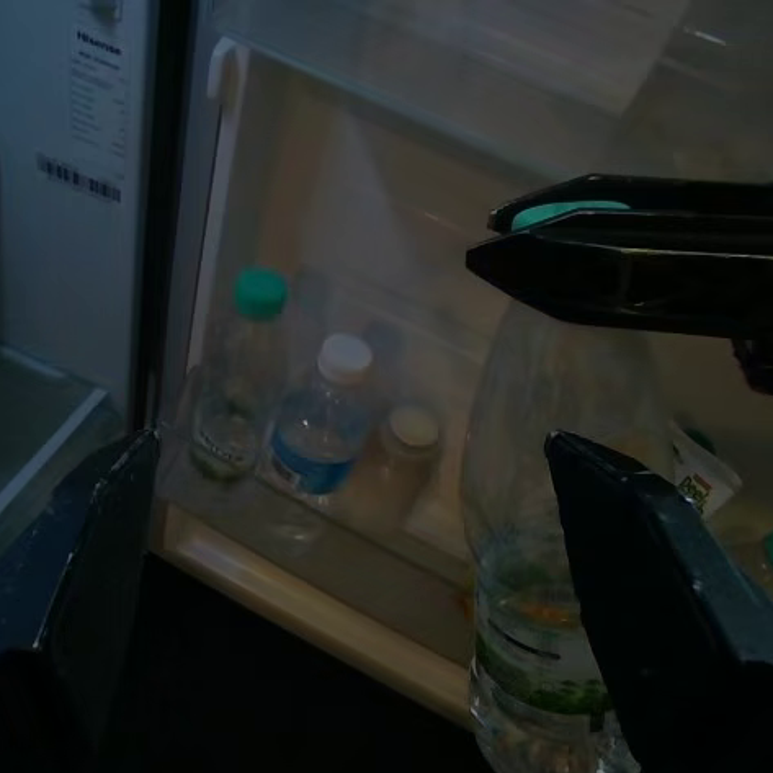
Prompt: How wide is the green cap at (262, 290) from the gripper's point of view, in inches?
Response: 1.2 inches

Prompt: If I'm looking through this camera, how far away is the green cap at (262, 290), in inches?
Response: 15.2 inches

